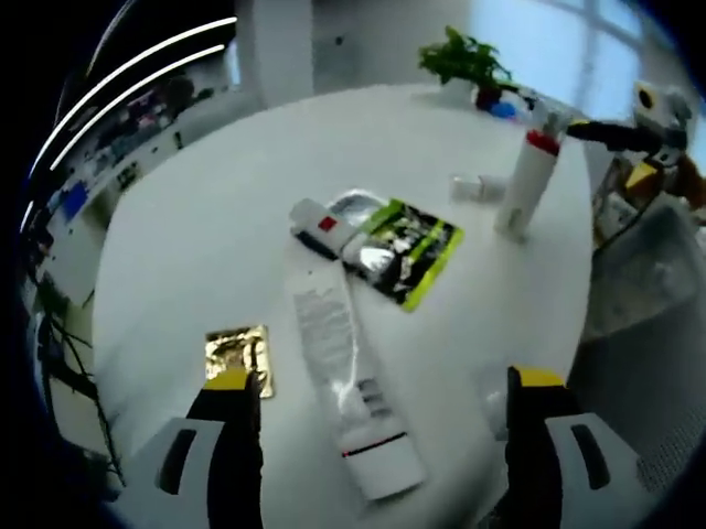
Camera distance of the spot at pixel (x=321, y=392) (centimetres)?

12.6

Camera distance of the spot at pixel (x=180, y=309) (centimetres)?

18.4

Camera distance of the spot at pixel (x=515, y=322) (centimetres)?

18.0

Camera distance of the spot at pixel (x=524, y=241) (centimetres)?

24.3

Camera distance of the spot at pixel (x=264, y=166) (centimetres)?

36.0

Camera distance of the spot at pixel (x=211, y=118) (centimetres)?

68.1

